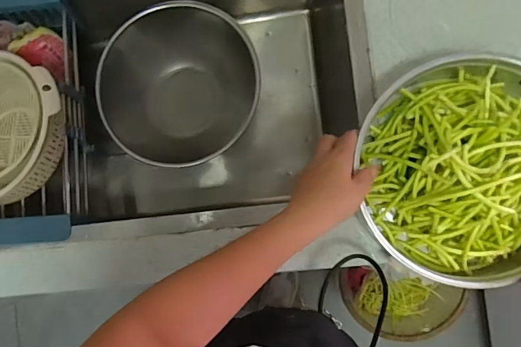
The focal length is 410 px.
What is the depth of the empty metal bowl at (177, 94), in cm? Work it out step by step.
Edges: (177, 0), (177, 168)
True size ≈ 28.6 cm
Size in pixels = 168 - 0 = 168 px
Depth = focal length × true size / size in pixels = 410 × 28.6 / 168 = 69.8 cm
